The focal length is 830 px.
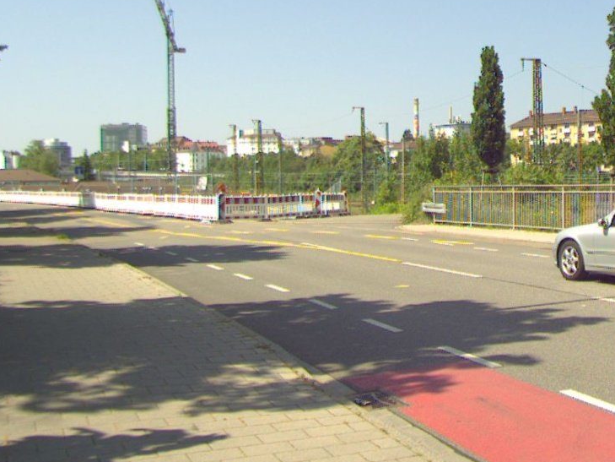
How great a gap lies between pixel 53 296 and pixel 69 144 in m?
57.8

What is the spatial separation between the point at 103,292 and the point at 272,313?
7.50 ft

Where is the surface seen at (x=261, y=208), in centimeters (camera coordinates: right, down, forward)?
(-186, -95, 3630)

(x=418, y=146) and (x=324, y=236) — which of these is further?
(x=418, y=146)

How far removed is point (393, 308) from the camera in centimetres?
944

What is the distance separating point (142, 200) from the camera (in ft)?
154

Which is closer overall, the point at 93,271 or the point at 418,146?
the point at 93,271

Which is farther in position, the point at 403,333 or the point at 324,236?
the point at 324,236

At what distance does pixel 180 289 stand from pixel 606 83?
16.1m

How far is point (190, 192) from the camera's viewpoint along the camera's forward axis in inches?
1509

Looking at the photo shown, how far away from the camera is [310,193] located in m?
38.8

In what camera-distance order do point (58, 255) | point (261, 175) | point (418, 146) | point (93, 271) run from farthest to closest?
point (418, 146) → point (261, 175) → point (58, 255) → point (93, 271)

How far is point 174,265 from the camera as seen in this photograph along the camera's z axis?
1524 centimetres

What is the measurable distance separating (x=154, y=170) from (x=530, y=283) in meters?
37.2

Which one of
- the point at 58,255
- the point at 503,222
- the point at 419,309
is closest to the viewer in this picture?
the point at 419,309

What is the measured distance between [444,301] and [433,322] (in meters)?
1.40

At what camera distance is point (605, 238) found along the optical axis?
11701 mm

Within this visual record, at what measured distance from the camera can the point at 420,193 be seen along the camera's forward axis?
97.1ft

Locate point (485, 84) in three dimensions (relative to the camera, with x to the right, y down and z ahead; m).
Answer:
(6.41, -5.07, 29.32)

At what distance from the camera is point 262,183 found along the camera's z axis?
36.3 m

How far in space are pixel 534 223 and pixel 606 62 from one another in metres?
5.38

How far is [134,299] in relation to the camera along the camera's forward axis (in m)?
9.98

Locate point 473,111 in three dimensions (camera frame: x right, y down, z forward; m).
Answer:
(5.95, -4.14, 29.16)
